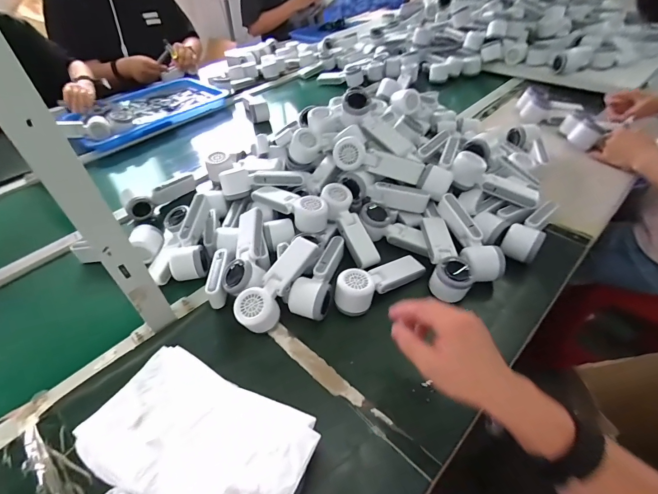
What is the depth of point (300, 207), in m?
0.63
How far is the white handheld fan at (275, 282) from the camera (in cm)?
53.9
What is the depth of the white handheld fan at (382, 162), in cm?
65.0
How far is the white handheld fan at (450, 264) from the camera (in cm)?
59.4
